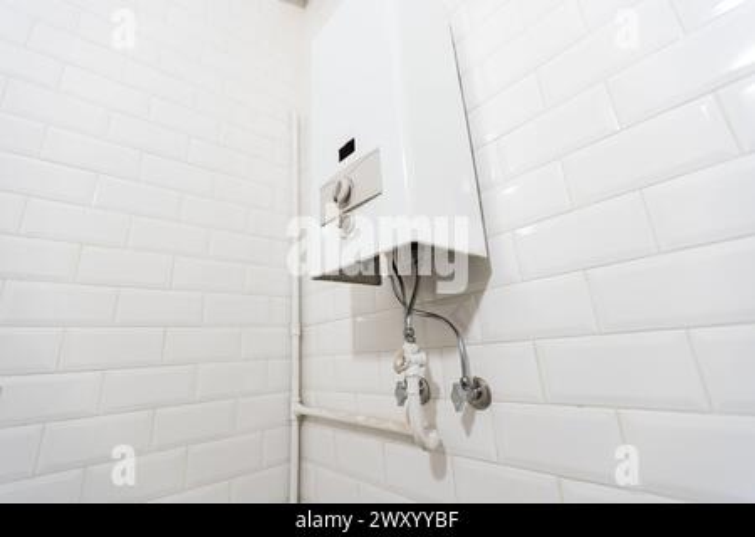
Please tell me whether the white subway tile at 651,153 or the white pipe at 296,331 is farther from the camera. Answer: The white pipe sits farther back.
